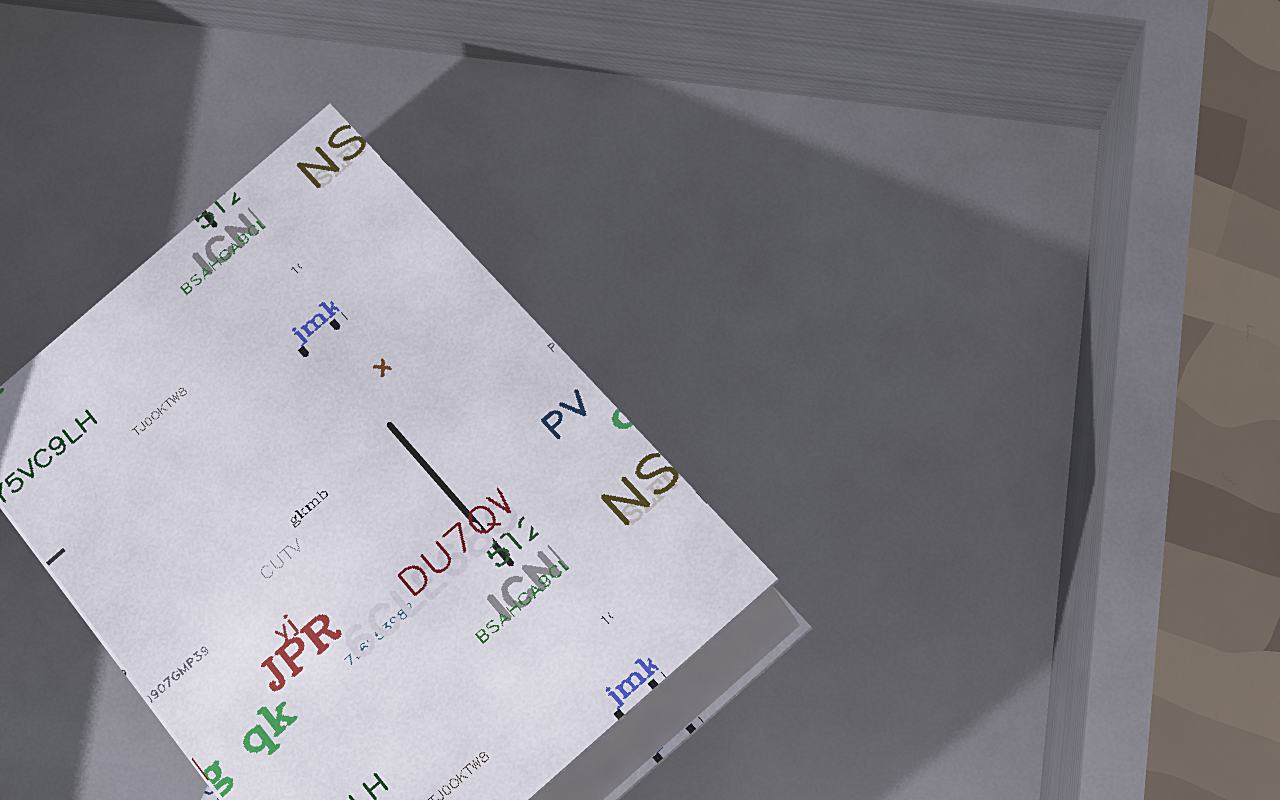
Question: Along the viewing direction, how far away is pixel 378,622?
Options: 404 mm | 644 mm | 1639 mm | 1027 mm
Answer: 644 mm

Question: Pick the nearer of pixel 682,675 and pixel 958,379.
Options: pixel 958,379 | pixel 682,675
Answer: pixel 682,675

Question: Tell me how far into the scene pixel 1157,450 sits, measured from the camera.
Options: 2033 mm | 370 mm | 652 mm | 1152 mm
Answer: 652 mm

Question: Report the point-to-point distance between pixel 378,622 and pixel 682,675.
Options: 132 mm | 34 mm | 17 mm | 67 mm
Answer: 67 mm

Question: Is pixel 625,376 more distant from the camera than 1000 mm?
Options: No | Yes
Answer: No

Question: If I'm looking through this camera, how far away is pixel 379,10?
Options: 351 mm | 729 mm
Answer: 729 mm

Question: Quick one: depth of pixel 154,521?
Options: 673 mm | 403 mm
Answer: 673 mm

